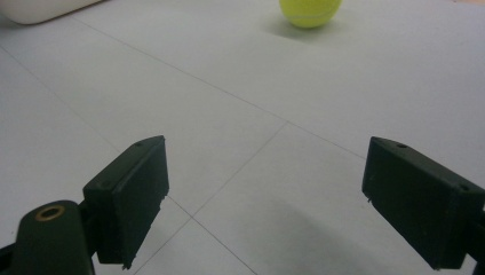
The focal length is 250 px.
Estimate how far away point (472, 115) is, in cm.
17.3
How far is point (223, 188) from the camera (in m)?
0.145
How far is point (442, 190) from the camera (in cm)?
6.3
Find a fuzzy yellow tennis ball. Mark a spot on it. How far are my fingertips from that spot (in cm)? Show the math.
Where the fingertips would meet: pixel (261, 151), depth ≈ 11.2 cm
Fuzzy yellow tennis ball: pixel (309, 14), depth ≈ 24.8 cm
Forward = object depth − fingertip depth = 24.8 − 11.2 = 13.6 cm
Right of the fingertips ≈ 5.9 cm
Down from the fingertips ≈ -12.9 cm
Straight-line distance = √(forward² + right² + down²) = √(13.6² + 5.9² + (-12.9)²) = 19.7 cm
